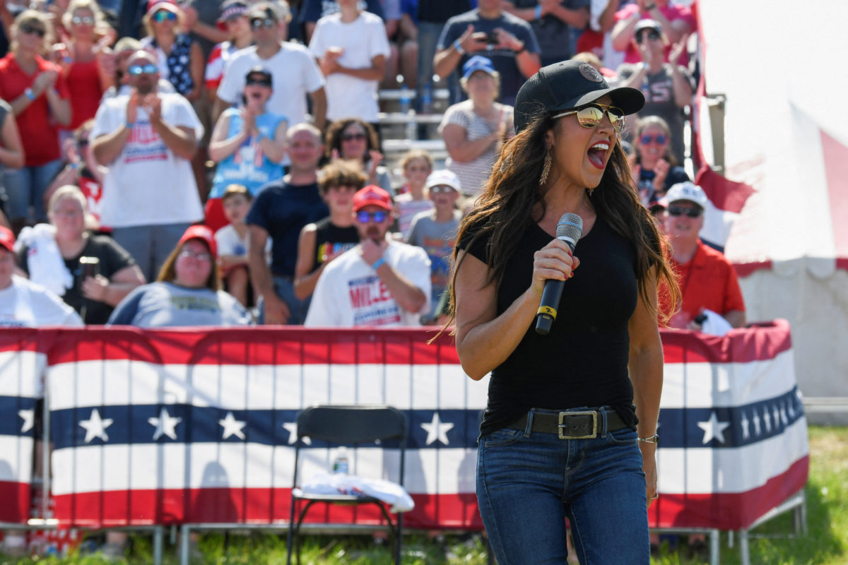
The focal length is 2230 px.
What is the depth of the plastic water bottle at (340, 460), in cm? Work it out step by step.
Edge pixels: (340, 446), (340, 473)
True span ≈ 14.8 cm
Span in the image = 473 - 446 = 27 px
Depth = focal length * true span / span in the image = 2230 * 14.8 / 27 = 1222.4 cm
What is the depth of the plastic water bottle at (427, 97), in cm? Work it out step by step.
Edge pixels: (426, 82), (426, 112)
True span ≈ 32.2 cm
Span in the image = 112 - 82 = 30 px
Depth = focal length * true span / span in the image = 2230 * 32.2 / 30 = 2393.5 cm
